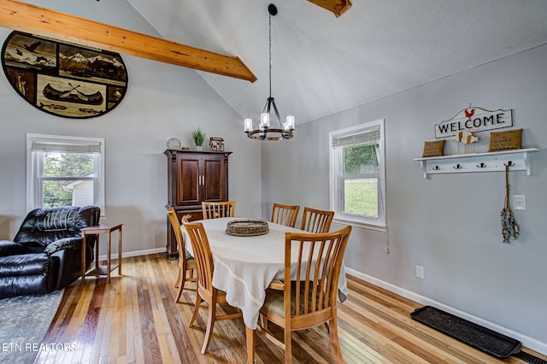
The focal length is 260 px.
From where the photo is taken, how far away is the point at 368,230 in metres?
3.34

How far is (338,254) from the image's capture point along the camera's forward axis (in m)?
1.71

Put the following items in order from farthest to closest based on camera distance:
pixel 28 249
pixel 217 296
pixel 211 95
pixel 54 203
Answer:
pixel 211 95 → pixel 54 203 → pixel 28 249 → pixel 217 296

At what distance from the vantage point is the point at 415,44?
2.45 metres

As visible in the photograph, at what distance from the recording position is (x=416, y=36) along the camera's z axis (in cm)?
238

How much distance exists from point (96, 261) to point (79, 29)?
9.83 ft

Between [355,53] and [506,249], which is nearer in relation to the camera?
[506,249]

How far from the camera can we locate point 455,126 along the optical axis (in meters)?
2.46

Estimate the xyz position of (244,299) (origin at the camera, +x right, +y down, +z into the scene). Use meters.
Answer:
(-0.19, 0.78, 1.69)

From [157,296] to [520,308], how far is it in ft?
11.4

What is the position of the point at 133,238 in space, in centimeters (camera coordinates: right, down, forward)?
(-247, 101, 453)

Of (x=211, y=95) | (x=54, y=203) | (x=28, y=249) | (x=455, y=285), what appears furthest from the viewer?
(x=211, y=95)

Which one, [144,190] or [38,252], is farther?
[144,190]

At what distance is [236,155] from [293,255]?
398 centimetres

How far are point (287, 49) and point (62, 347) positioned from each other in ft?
12.5

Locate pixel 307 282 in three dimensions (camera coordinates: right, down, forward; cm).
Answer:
(21, 63, 161)

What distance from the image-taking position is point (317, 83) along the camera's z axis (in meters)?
3.58

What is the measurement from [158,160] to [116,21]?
7.91 ft

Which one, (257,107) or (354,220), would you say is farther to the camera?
(257,107)

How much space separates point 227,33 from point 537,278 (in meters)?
4.44

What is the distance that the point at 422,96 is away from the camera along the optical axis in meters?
2.75

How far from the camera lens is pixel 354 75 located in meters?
3.11

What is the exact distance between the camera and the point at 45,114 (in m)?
3.93
